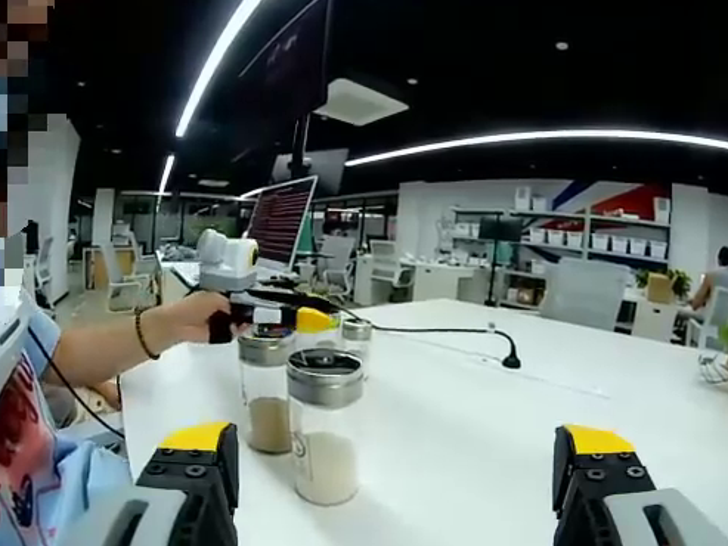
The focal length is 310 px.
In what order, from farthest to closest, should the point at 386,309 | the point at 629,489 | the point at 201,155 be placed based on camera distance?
the point at 201,155, the point at 386,309, the point at 629,489

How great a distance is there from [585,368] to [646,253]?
4569mm

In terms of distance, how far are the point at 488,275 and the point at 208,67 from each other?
445.7 cm

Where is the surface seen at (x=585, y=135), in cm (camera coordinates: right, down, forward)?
(249.4, -166.1, 267.5)

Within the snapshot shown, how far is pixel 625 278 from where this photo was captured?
42.10 inches

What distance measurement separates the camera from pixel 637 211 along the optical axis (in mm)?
3382

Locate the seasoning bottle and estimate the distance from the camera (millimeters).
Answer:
(325, 427), 196 millimeters

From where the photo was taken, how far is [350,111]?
3.40 m

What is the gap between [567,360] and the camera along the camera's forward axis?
0.55m

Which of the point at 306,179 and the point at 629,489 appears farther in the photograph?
the point at 306,179

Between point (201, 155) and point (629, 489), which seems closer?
point (629, 489)

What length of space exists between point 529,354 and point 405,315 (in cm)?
43.8

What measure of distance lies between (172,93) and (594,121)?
16.869 ft

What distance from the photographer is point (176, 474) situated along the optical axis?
0.07 m

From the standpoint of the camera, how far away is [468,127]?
379.6 centimetres

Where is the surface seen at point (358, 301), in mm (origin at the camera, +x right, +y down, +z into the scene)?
(-85, 402, 4368)

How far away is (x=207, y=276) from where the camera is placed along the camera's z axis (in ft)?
1.18

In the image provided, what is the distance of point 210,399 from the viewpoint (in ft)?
1.17
